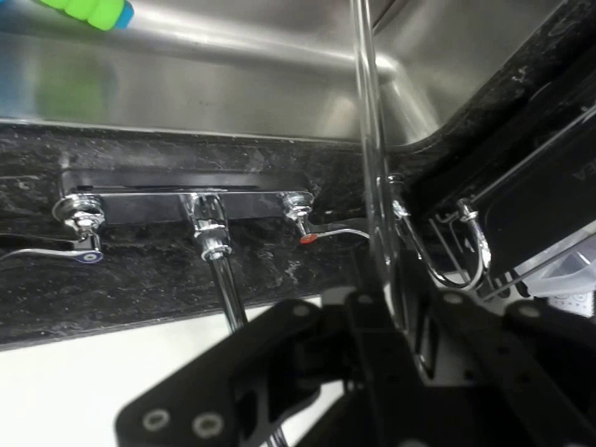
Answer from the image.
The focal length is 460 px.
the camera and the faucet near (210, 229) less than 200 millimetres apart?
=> No.
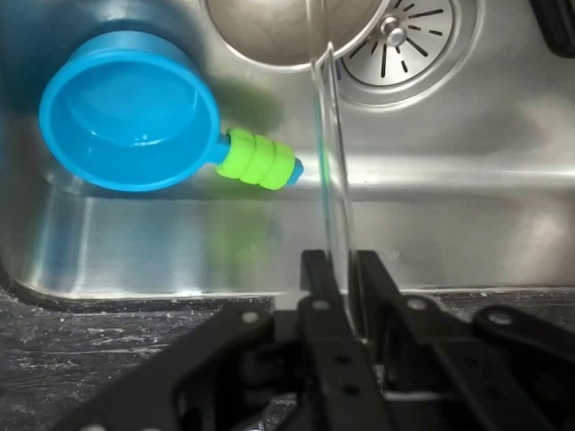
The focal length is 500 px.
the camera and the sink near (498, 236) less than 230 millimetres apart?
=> No.
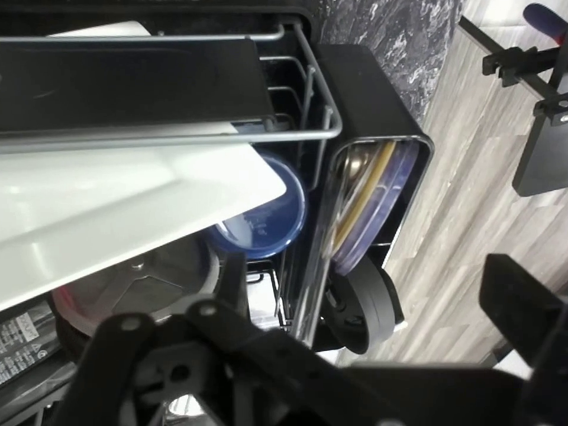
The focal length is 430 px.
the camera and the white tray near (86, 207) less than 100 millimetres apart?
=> No.
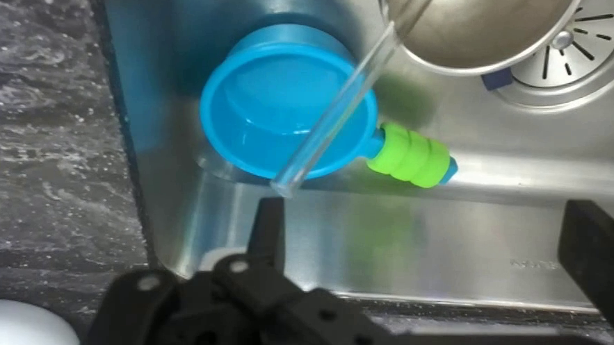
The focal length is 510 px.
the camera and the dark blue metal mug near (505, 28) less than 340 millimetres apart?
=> Yes.
